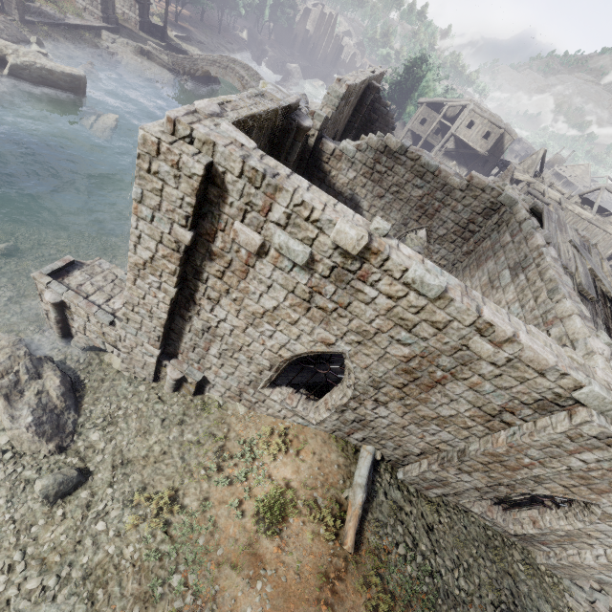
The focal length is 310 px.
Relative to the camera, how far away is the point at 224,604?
6.52 metres

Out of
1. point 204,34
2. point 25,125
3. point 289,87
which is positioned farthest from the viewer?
point 289,87

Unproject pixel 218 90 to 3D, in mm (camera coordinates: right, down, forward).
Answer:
(-11420, -28143, 39938)

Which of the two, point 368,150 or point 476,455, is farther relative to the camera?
point 368,150

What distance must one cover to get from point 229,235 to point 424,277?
12.7 ft

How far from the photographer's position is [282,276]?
21.2ft

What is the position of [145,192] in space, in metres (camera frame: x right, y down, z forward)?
(-3.11, -2.20, 5.95)

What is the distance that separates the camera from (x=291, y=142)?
9492 mm

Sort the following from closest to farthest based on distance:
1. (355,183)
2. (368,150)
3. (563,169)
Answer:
(368,150) < (355,183) < (563,169)

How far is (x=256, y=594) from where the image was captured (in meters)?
6.61

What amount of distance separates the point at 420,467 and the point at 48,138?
2930 centimetres

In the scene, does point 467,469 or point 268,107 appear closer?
point 268,107

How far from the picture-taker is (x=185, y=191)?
5.66 meters

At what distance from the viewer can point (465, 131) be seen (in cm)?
3703

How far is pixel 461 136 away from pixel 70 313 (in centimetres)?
4389

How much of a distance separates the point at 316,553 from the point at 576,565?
8.54m

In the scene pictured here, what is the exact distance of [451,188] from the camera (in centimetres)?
1316

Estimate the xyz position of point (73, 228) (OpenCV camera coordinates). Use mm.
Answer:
(-12567, -4206, 16516)

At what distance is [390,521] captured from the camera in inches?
330

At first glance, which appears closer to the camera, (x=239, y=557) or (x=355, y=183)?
(x=239, y=557)

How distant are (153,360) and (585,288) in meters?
14.2

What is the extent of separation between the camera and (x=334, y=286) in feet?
20.3

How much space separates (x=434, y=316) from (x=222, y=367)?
6295 millimetres
